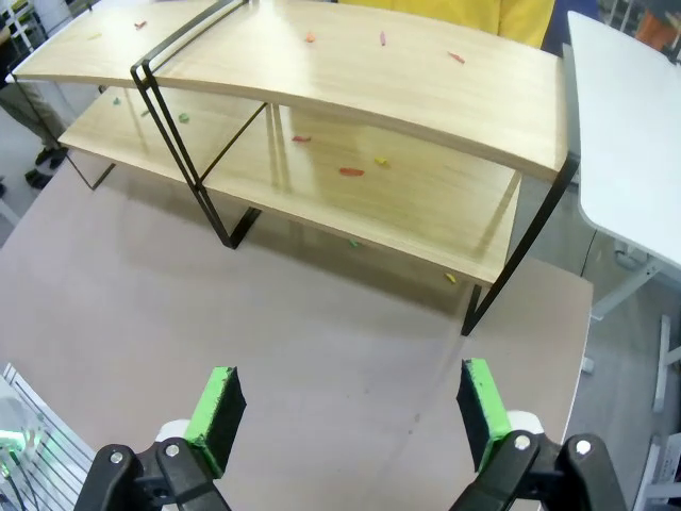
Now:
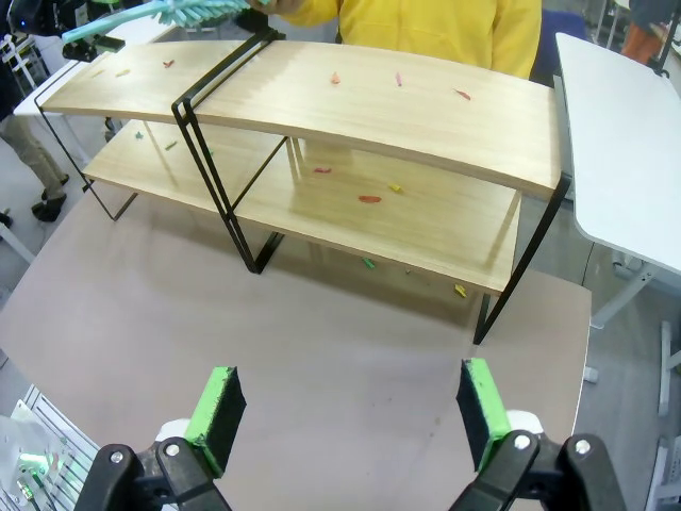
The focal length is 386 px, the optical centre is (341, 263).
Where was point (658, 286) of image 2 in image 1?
[662, 280]
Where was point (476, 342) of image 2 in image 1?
[464, 333]
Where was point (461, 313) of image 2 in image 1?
[449, 300]
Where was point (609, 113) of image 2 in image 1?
[620, 95]
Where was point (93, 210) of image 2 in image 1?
[71, 179]
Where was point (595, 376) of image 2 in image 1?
[591, 366]
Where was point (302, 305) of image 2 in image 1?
[278, 284]
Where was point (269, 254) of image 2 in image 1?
[246, 229]
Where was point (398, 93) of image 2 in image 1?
[382, 53]
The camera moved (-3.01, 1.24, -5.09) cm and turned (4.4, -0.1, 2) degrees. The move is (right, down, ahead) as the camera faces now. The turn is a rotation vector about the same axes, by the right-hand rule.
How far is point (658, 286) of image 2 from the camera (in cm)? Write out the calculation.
In image 1: (662, 280)
Lens distortion: too large to triangulate
Depth by eye: about 146.8 cm
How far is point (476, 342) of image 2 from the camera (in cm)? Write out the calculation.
In image 1: (464, 333)
Lens distortion: too large to triangulate
Depth by eye: about 57.9 cm
